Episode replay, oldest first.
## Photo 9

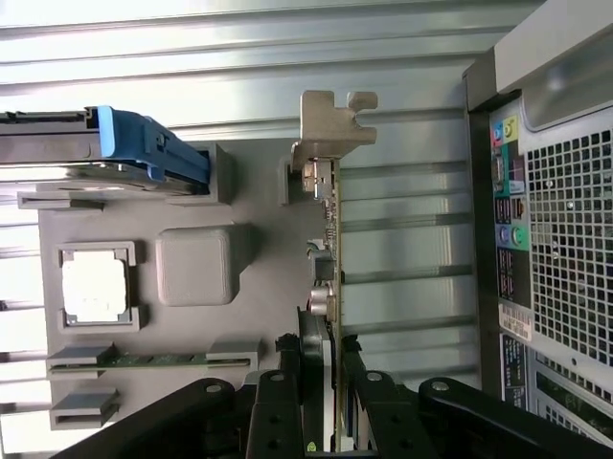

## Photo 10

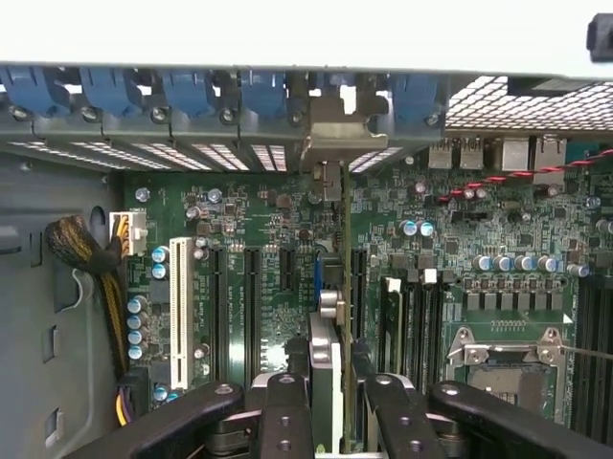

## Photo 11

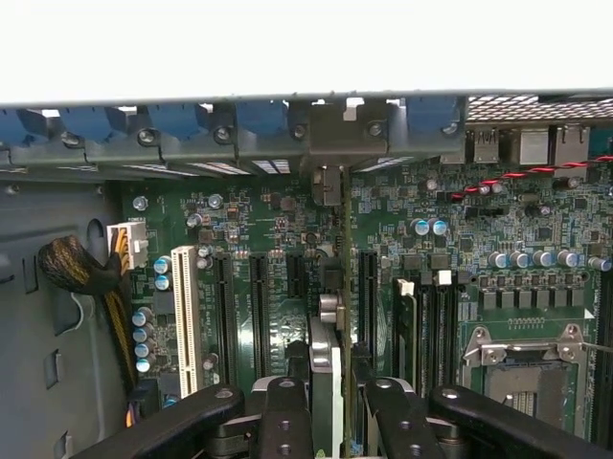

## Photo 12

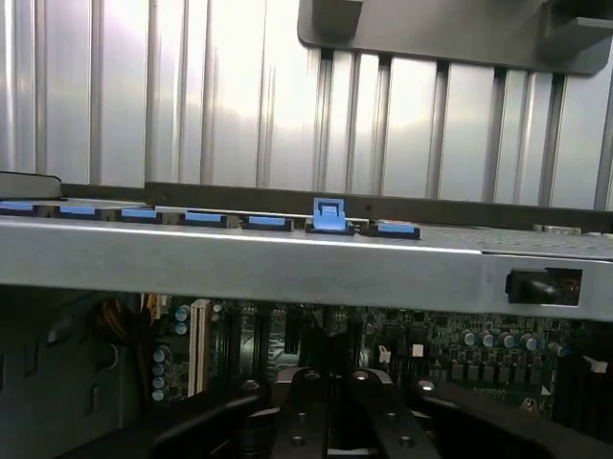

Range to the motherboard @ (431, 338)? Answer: 25.3 cm
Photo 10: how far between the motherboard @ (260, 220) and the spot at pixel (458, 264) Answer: 12.2 cm
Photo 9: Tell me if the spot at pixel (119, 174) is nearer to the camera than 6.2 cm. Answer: No
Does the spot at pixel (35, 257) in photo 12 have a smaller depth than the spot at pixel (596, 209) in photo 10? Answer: Yes
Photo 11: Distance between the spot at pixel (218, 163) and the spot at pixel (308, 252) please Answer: 10.2 cm
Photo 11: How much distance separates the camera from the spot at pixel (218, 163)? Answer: 12.3 cm
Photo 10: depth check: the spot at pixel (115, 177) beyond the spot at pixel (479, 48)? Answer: Yes
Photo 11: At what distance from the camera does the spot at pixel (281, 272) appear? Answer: 21.5 cm
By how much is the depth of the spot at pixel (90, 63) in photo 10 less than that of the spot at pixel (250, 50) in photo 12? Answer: 18.8 cm
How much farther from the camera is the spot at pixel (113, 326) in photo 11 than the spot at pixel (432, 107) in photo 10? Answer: 9.2 cm
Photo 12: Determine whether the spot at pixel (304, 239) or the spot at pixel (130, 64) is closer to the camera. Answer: The spot at pixel (304, 239)
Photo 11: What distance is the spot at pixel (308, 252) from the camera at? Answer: 21.4 cm
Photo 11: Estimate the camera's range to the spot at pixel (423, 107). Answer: 8.9 cm
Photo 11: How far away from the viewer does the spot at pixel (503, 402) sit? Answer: 22.6 cm
